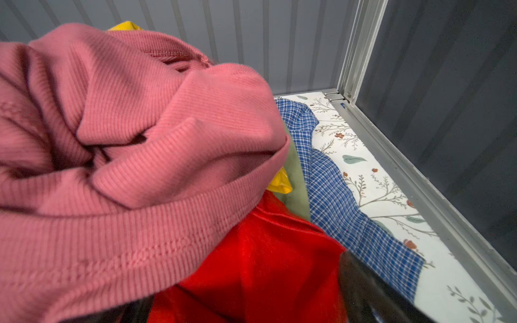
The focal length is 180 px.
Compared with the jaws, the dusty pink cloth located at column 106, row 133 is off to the left.
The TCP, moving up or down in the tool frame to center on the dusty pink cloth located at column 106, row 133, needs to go 6cm up.
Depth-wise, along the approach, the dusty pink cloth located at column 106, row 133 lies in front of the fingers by 1cm.
